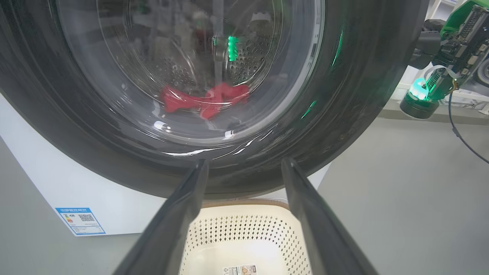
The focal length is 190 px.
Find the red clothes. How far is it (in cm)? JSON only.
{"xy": [206, 99], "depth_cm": 35.0}
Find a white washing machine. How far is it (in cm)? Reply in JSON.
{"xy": [57, 179], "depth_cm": 31.2}
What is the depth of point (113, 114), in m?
0.279
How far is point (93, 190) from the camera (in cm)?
33.9
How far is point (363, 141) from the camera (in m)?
0.946
